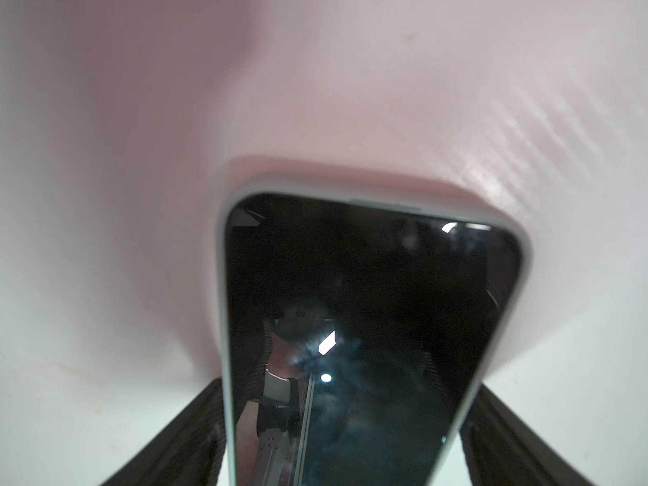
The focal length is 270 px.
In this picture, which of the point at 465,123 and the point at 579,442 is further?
the point at 579,442

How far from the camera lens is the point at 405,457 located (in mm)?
91

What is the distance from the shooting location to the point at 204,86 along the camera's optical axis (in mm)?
62

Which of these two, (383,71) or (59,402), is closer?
(383,71)

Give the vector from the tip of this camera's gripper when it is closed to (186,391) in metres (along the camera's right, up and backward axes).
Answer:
(-0.056, 0.000, -0.007)

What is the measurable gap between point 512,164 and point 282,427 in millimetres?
95

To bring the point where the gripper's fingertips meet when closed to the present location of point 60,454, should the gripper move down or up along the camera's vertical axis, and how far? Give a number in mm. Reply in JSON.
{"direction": "down", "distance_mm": 33}

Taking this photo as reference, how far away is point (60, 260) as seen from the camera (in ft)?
0.273

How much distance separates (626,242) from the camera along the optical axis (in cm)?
6.7

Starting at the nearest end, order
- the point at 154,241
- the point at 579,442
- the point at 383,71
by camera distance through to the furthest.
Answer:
the point at 383,71, the point at 154,241, the point at 579,442

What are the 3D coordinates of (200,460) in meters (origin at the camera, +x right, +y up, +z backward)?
(-0.036, -0.059, -0.083)

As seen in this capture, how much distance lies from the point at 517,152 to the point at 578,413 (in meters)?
0.099

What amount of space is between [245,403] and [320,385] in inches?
0.94

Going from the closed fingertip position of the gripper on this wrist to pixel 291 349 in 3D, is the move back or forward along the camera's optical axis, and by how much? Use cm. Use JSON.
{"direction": "back", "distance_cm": 1.8}

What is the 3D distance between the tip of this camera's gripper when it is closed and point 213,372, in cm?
4.5

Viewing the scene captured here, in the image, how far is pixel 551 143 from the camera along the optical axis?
5.8 centimetres

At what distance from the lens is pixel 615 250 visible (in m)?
0.068

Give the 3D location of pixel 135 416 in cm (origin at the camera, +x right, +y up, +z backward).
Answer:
(-7.1, -6.2, -10.9)

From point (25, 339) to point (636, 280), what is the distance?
0.189 m

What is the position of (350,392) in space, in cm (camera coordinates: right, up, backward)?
(0.8, -4.1, -8.1)

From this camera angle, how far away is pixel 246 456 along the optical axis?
0.092 meters

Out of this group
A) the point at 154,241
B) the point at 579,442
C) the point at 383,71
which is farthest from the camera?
the point at 579,442

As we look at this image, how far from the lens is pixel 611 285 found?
7.3 cm

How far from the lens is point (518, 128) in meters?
0.058

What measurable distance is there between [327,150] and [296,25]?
2.4 cm
